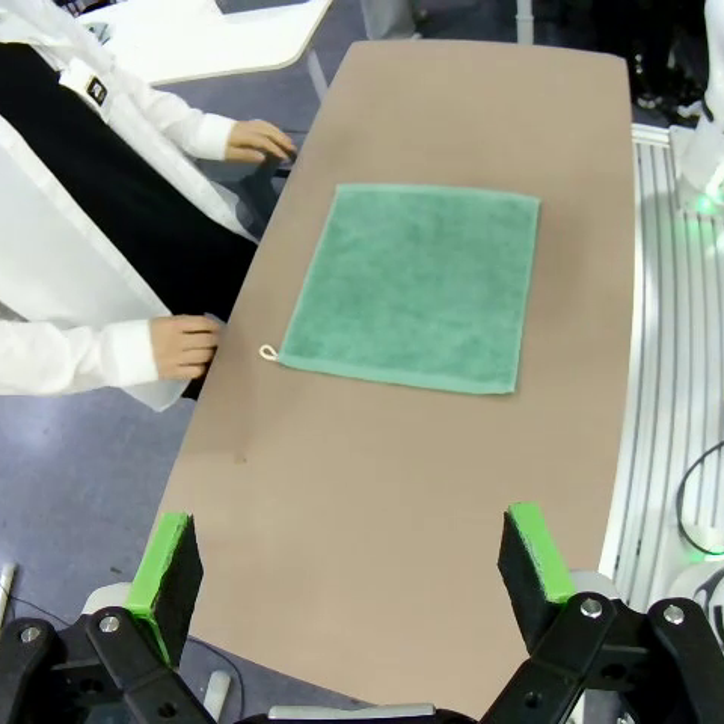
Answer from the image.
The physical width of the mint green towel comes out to 13.1 in.
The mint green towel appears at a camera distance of 31.3 in.
